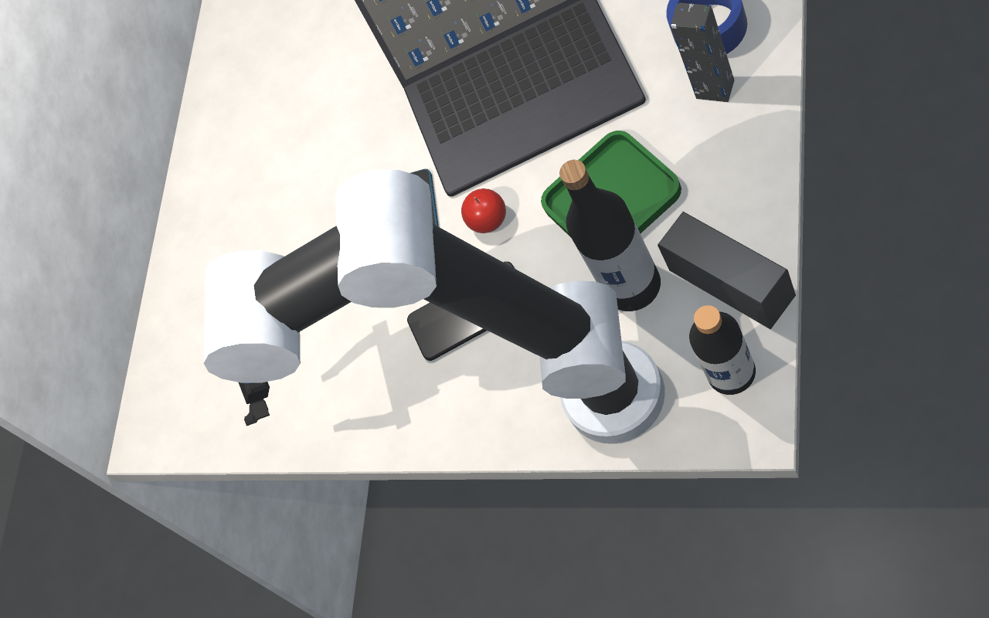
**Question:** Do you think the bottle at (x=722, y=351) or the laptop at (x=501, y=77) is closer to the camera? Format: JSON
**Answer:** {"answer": "bottle"}

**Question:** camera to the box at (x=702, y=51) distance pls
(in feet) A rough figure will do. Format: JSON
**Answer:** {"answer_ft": 7}

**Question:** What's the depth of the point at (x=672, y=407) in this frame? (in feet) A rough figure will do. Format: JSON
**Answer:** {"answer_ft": 6}

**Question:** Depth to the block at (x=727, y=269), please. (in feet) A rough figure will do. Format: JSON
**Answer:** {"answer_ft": 6}

